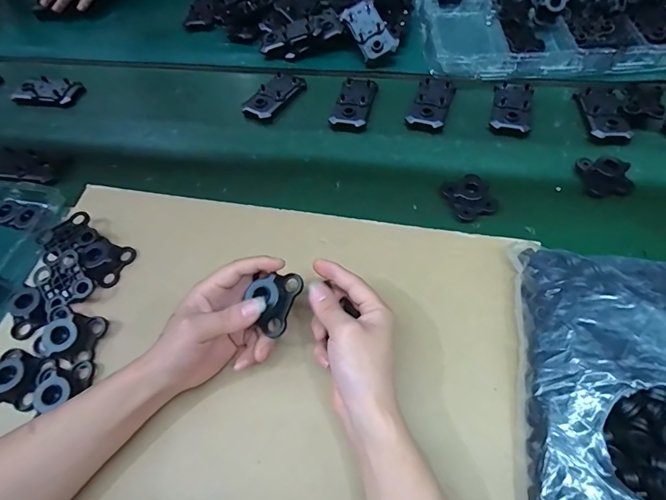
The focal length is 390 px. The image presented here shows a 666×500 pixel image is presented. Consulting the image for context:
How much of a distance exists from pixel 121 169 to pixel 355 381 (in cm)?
46.8

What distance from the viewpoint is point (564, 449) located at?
289mm

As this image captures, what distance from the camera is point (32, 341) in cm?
42.0

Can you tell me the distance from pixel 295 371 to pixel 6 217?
0.43 metres

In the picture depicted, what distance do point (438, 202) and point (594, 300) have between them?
204 millimetres

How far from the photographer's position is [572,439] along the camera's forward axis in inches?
11.38

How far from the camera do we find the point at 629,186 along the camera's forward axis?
0.45m

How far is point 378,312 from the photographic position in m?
0.33

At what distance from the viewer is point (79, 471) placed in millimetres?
331

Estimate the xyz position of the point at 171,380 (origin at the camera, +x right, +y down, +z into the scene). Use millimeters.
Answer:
(-135, 110, 338)

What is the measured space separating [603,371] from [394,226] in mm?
238

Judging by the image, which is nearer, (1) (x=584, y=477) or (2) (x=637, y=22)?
(1) (x=584, y=477)

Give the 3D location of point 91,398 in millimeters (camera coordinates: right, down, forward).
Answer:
(-196, 121, 331)

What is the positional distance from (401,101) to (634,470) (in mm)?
498

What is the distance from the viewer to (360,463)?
0.29 m

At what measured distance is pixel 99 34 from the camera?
78.3cm

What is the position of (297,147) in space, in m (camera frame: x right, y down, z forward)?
(-0.048, -0.143, 0.553)

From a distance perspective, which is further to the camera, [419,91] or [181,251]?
[419,91]

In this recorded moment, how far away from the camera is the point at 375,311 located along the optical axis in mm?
330

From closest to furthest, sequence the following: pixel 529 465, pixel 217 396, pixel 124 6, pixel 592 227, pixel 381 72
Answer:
pixel 529 465
pixel 217 396
pixel 592 227
pixel 381 72
pixel 124 6

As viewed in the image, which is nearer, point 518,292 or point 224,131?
point 518,292

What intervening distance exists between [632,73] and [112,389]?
0.77m

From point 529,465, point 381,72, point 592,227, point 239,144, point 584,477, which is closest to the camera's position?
point 584,477
